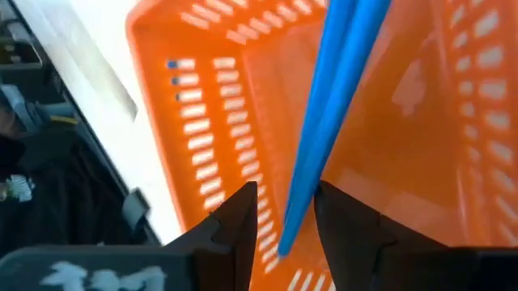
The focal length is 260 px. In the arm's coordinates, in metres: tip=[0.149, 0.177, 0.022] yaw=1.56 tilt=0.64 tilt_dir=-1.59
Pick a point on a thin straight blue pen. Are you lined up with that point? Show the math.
Thin straight blue pen: at (360, 36)
Going straight down, the gripper lands at: (317, 166)
Gap right in the image ≈ 0.029 m
Gap up in the image ≈ 0.058 m
Image right, in the arm's axes = (cos(yaw), sin(yaw)) = (cos(1.56), sin(1.56)) = (0.011, 1.000)
Image up, in the arm's axes = (-sin(yaw), cos(yaw)) = (-1.000, 0.011)
Move = gap right × image right + gap up × image up = 0.029 × (0.011, 1.000) + 0.058 × (-1.000, 0.011) = (-0.058, 0.030) m
New position = tip + move = (0.149, 0.177) + (-0.058, 0.030) = (0.091, 0.207) m
Length of the move = √((-0.058)² + 0.030²) = 0.065 m
Lined up (within 0.02 m)? 0.065 ≥ 0.02, so no
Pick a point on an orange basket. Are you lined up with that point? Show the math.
Orange basket: at (225, 51)
Going straight down, the gripper lands at: (317, 166)
Gap right in the image ≈ -0.051 m
Gap up in the image ≈ 0.054 m
Image right, in the arm's axes = (cos(yaw), sin(yaw)) = (cos(1.56), sin(1.56)) = (0.011, 1.000)
Image up, in the arm's axes = (-sin(yaw), cos(yaw)) = (-1.000, 0.011)
Move = gap right × image right + gap up × image up = -0.051 × (0.011, 1.000) + 0.054 × (-1.000, 0.011) = (-0.055, -0.050) m
New position = tip + move = (0.149, 0.177) + (-0.055, -0.050) = (0.094, 0.127) m
Length of the move = √((-0.055)² + (-0.050)²) = 0.074 m
Lined up (within 0.02 m)? 0.074 ≥ 0.02, so no
